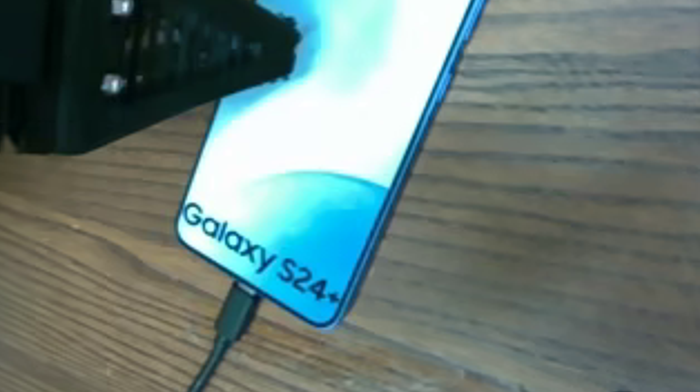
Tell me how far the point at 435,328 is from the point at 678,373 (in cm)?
7.1

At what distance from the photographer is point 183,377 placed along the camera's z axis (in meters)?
0.293

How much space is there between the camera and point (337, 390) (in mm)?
269

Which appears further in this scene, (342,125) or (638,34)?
(342,125)

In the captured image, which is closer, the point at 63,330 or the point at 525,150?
the point at 525,150

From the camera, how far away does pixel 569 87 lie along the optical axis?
0.229 metres

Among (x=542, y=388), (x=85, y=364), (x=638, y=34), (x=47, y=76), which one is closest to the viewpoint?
(x=47, y=76)

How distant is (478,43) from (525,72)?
17 mm

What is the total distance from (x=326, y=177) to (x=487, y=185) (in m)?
0.052

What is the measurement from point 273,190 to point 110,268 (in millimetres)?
92

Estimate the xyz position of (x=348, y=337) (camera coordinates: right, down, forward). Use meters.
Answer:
(-0.001, 0.050, 0.265)

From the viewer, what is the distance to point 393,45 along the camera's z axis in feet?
0.772

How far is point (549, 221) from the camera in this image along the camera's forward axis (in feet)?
0.774

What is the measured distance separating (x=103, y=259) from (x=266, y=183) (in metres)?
0.092

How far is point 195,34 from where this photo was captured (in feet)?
0.666

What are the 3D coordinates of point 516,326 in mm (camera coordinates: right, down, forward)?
(52, 41, 244)

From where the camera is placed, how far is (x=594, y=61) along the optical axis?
0.740 feet

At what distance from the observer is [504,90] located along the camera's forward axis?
235mm

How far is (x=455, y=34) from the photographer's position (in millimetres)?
228

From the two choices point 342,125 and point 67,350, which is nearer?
point 342,125

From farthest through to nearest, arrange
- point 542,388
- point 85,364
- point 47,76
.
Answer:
point 85,364 → point 542,388 → point 47,76

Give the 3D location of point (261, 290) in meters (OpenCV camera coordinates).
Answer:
(-0.033, 0.035, 0.265)
